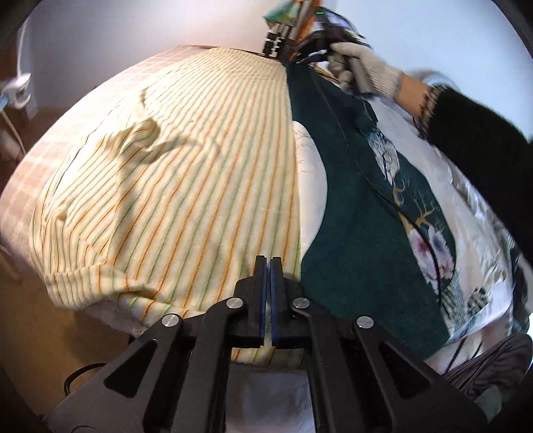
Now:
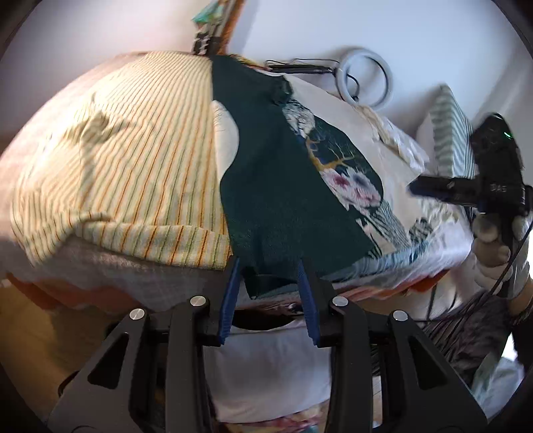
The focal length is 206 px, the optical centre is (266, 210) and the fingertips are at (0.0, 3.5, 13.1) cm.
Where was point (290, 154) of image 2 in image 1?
[380, 209]
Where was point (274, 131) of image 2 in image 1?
[362, 173]
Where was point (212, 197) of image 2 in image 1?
[294, 272]
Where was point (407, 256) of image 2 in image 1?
[460, 332]
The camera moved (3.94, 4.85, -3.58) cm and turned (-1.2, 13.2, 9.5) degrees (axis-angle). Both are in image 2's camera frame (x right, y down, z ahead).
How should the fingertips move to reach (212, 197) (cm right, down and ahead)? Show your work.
Match in image 1: (294, 272)
Lens distortion: small
Corrected for the turn = (294, 272) rotated by (1.2, -13.2, -9.5) degrees = (256, 265)
Parallax in y = 265 − 197 = 68 px
Pixels from centre = 265 − 210 = 55 px
Depth = (focal length × move down − pixels from centre × move ahead) ÷ parallax = (206 × 4.85 − 55 × (-3.58)) ÷ 68 = (999.1 − (-196.9)) ÷ 68 = 1196 ÷ 68 = 17.6 cm
Right of the camera ≈ -4.8 cm
Down from the camera ≈ -1.1 cm
From the fingertips = (right, down, depth) − fingertips = (-4.8, -1.1, 17.6) − (0.0, 3.5, 13.1) = (-4.8, -4.6, 4.5) cm
Between the fingers? no
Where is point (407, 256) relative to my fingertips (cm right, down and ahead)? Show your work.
Match in image 1: (460, 332)
Lens distortion: too large to triangulate
Depth ≈ 22.1 cm
Right of the camera ≈ 18.7 cm
Down from the camera ≈ 6.2 cm
From the fingertips = (right, down, depth) − fingertips = (18.7, 6.2, 22.1) − (0.0, 3.5, 13.1) = (18.7, 2.7, 9.0) cm
Between the fingers? no
